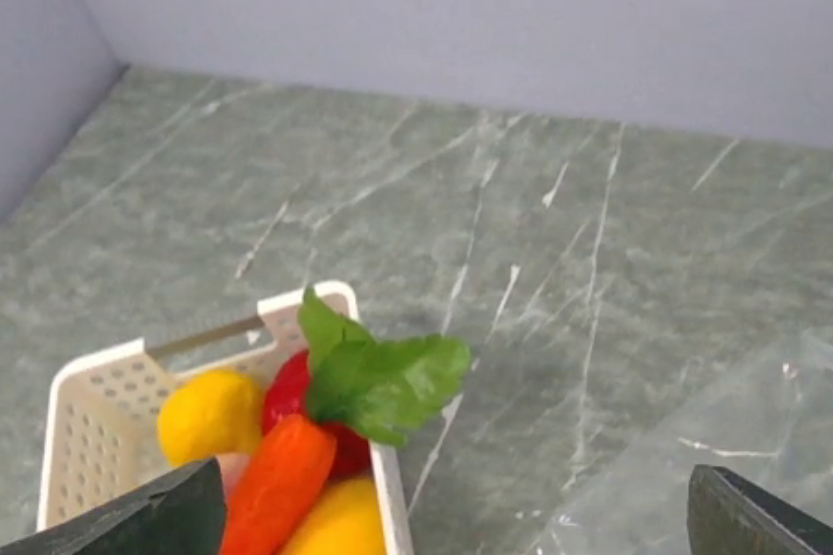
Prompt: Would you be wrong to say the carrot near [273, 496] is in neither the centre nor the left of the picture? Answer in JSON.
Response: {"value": "yes"}

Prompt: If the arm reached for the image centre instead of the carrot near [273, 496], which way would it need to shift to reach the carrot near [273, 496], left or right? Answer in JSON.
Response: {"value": "left"}

